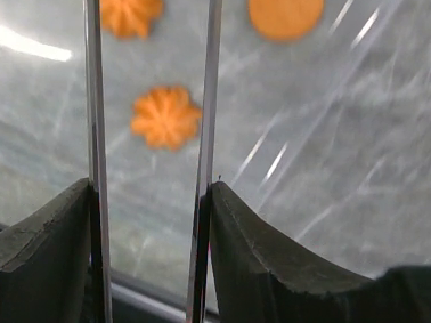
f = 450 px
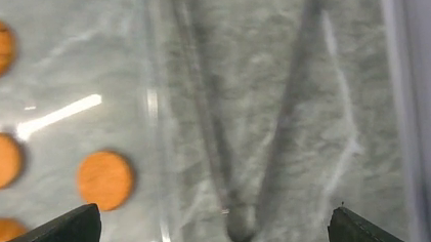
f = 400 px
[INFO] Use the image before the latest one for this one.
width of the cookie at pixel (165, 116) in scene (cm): 4.1
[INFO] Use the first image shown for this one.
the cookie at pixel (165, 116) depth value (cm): 27.5
